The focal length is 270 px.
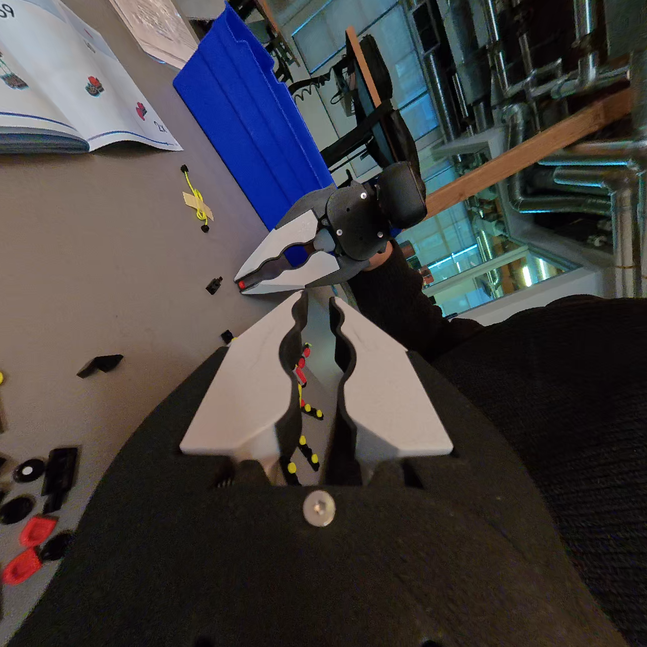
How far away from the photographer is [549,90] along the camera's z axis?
2.754m

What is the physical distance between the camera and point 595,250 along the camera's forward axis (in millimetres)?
2766

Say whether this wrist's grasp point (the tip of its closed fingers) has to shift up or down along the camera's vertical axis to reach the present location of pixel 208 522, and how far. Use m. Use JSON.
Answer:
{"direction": "down", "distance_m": 0.050}

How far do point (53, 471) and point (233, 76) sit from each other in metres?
0.397

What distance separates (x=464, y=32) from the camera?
376.4cm

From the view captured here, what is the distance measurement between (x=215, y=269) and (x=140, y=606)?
9.69 inches

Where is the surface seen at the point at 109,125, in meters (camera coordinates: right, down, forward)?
(-0.149, -0.138, 0.189)

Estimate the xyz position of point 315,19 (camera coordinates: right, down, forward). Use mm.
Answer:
(-139, -5586, 4981)

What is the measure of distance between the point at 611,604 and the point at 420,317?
0.283m

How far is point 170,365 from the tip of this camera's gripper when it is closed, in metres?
0.108

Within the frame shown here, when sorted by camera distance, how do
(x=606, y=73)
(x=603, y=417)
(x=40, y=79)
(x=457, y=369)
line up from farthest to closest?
(x=606, y=73) → (x=457, y=369) → (x=603, y=417) → (x=40, y=79)

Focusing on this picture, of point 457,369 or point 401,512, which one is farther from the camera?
point 457,369

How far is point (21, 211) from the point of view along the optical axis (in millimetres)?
134

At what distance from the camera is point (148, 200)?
0.214m

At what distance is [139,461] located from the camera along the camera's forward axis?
0.201ft

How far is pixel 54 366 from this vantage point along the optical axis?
0.399 ft

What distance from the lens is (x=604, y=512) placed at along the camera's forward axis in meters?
0.162

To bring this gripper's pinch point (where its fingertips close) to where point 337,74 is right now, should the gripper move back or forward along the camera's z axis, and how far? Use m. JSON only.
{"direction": "forward", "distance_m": 1.330}

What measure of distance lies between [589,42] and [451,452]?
3.321m

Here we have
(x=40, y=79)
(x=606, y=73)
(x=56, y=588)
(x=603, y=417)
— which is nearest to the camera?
(x=56, y=588)

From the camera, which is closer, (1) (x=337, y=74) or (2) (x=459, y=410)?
(2) (x=459, y=410)

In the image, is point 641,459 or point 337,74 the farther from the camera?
point 337,74

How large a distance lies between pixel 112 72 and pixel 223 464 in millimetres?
338

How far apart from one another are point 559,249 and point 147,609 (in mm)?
4216

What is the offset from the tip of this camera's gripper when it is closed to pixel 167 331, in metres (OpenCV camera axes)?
(-0.104, 0.019, 0.028)

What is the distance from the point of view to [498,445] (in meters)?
0.065

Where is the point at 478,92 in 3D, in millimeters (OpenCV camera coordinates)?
(2326, -3463, 4069)
